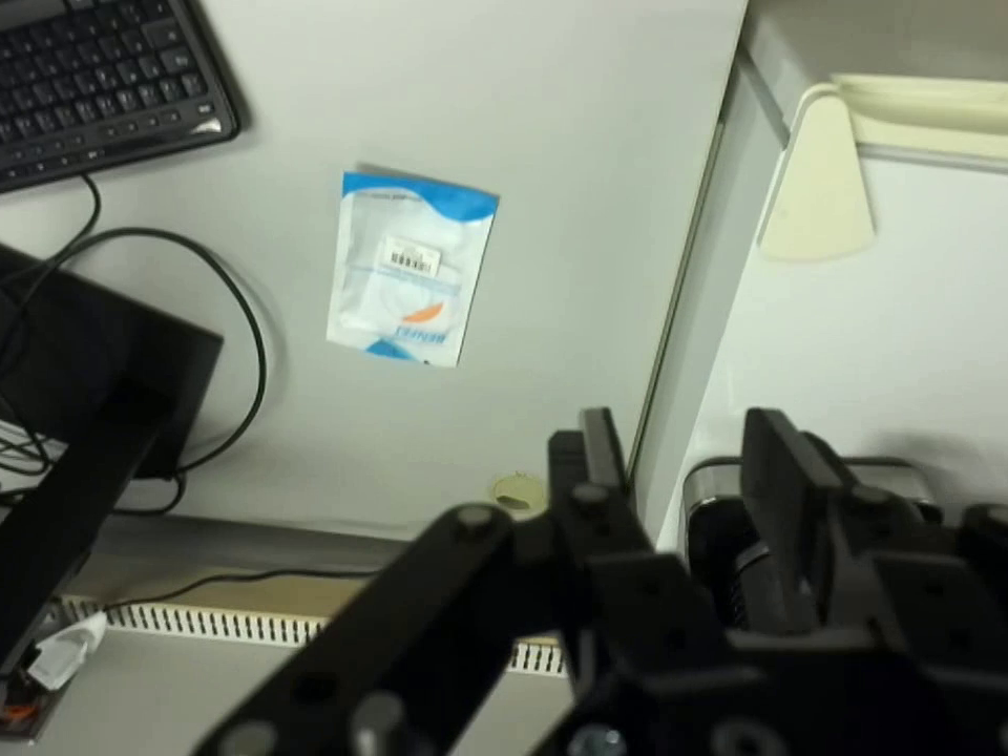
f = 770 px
the blue-and-white packet z-depth	29.8 inches
the blue-and-white packet - width	5.5 inches
